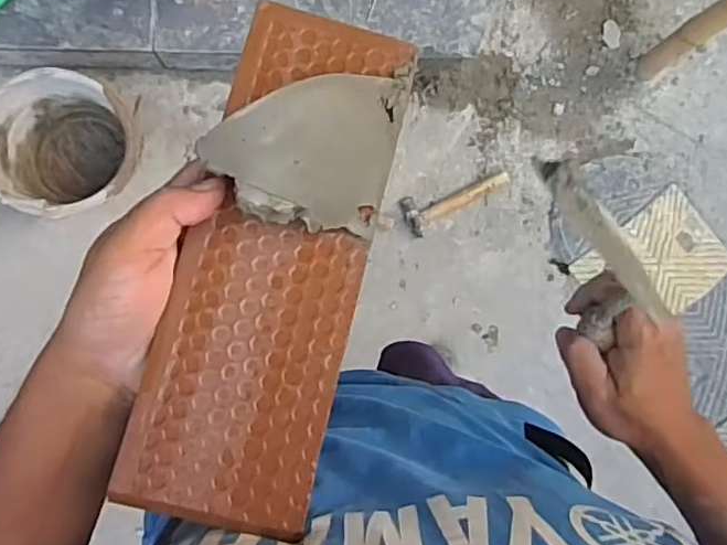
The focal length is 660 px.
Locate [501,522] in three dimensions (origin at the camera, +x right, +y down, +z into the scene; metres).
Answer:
(0.062, 0.113, 0.299)

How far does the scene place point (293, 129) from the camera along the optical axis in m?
0.303

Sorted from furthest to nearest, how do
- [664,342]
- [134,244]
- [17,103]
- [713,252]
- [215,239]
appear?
[713,252] > [17,103] > [664,342] > [215,239] > [134,244]

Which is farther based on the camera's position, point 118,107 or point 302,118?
point 118,107

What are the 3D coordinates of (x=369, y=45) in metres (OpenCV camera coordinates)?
(0.003, -0.120, 0.344)

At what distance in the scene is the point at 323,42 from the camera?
0.341m

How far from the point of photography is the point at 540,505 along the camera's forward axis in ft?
1.024

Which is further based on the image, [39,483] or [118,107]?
[118,107]

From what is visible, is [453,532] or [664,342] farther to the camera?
[664,342]

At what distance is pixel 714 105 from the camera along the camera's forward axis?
5.233 ft

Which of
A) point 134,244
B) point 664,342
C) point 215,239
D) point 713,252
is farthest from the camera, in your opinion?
point 713,252

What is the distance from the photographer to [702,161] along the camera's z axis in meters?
1.577

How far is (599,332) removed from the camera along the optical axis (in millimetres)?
436

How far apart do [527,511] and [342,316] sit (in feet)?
0.411

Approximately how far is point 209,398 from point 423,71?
1259 millimetres

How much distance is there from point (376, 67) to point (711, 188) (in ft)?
4.857

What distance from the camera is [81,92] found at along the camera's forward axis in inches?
50.30

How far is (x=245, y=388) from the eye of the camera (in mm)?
313

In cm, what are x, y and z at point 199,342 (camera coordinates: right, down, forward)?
(-7.8, 3.3, 31.3)

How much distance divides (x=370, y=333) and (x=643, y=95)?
2.878 feet

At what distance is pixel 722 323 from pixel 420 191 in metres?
0.765

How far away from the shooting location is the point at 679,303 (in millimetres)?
1495

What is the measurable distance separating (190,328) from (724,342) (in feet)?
4.962
